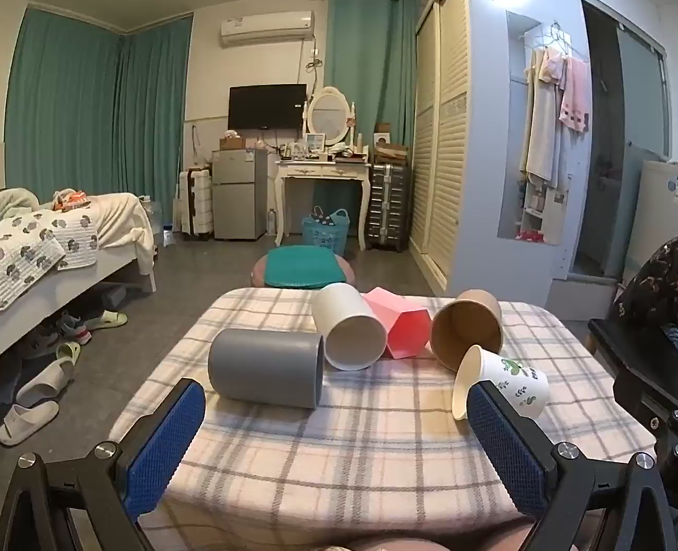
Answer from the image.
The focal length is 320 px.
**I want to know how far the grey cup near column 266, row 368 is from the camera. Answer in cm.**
Looks like 25.9 centimetres.

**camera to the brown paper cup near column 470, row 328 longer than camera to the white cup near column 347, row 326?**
Yep

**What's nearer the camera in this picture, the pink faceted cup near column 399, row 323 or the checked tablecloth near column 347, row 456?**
The checked tablecloth is nearer the lens.

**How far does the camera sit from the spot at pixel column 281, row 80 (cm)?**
It's about 254.2 centimetres away.

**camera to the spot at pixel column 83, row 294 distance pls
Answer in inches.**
Maybe 54.2 inches.

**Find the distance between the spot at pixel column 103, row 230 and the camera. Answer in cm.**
I'd estimate 117.5 centimetres.

